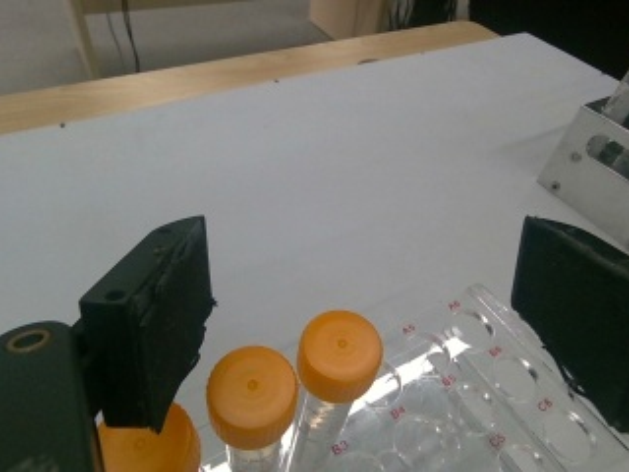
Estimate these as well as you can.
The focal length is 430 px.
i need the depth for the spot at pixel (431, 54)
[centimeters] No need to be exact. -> 52
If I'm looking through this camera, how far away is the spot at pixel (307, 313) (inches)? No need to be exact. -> 10
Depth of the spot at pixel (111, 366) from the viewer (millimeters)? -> 65
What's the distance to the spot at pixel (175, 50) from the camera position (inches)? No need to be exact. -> 75
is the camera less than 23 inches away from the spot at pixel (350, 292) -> Yes
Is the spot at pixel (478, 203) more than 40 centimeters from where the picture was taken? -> No
